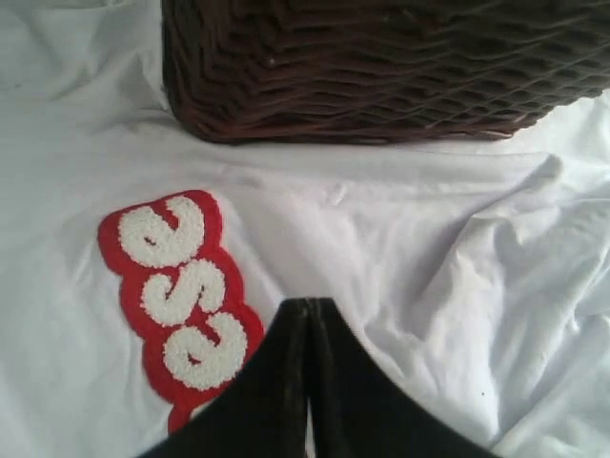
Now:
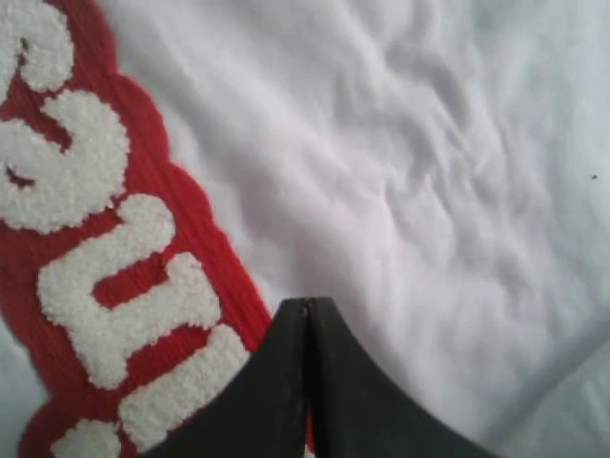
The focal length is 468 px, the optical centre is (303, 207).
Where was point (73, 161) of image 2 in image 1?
[218, 350]
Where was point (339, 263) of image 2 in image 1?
hidden
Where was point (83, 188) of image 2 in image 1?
[220, 364]
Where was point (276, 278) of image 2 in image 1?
hidden
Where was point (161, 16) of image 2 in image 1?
[266, 275]
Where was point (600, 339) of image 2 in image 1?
out of view
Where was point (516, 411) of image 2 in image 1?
out of view
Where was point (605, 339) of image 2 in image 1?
out of view
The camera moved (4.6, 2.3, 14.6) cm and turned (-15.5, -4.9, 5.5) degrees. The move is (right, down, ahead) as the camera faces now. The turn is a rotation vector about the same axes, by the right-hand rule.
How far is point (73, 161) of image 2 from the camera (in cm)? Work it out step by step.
Same point in image 1: (218, 350)
Lens distortion: small
Corrected for the turn = (218, 350) rotated by (15.5, 4.9, -5.5) degrees = (269, 224)
Disparity in x = 269 - 73 = 196 px
Pixels from centre = 269 - 303 = -34 px
Depth = (focal length · move right - pixels from centre · move ahead) / disparity = (468 · 4.6 - (-34) · 14.6) / 196 = (2152.8 - (-496.4)) / 196 = 2649.2 / 196 = 13.5 cm
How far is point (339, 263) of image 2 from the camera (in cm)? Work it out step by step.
Same point in image 1: hidden, so can't triangulate
Depth ≈ 16.2 cm
